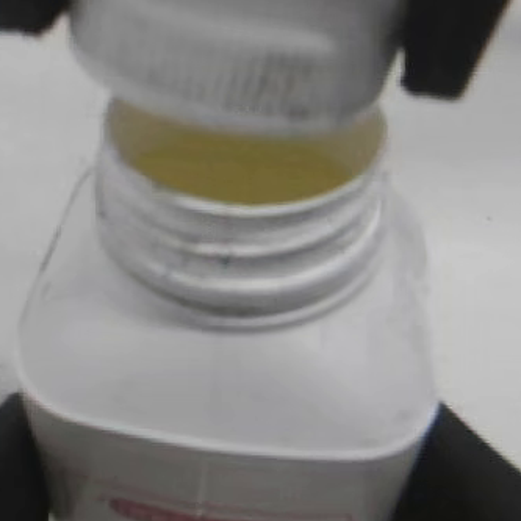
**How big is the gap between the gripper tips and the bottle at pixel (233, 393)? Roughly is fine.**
3 centimetres

